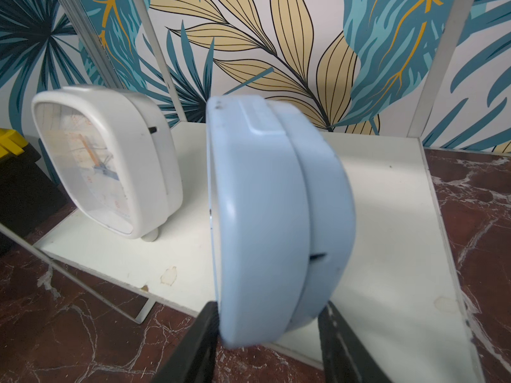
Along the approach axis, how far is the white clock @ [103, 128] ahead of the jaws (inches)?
The white clock @ [103, 128]: 2in.

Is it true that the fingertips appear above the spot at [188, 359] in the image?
Yes.

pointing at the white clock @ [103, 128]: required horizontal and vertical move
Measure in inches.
3in to the left and 3in up, then it's aligned.

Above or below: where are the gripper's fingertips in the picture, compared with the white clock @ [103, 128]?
The gripper's fingertips appear below the white clock @ [103, 128] in the picture.

